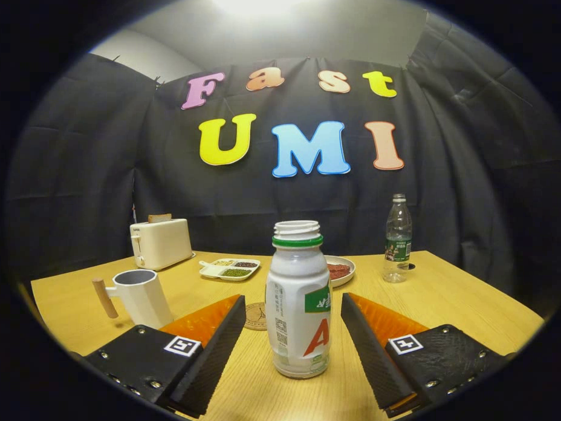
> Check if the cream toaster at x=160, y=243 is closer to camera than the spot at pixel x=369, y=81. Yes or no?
yes
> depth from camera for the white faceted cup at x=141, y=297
19.7 cm
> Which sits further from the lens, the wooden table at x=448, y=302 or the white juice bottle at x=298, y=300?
the wooden table
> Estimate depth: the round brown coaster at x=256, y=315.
28.4 cm
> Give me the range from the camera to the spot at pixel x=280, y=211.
86.2 cm
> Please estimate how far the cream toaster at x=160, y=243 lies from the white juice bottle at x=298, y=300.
57.6 cm
